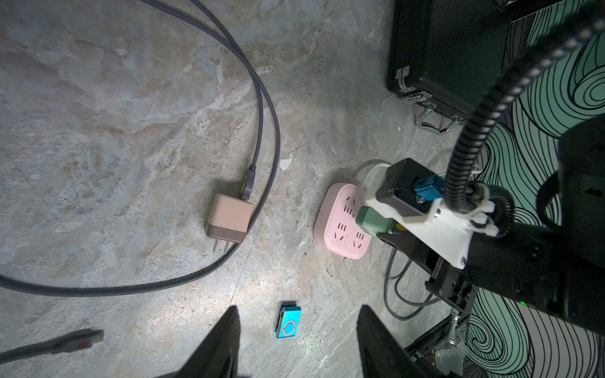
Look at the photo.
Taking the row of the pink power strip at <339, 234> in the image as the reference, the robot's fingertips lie below it.
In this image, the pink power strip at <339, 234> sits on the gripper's right.
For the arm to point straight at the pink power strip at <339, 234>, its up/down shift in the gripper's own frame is 10.1 cm down.
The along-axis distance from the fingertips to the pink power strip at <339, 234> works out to 18.7 cm.
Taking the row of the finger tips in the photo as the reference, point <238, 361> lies below it.
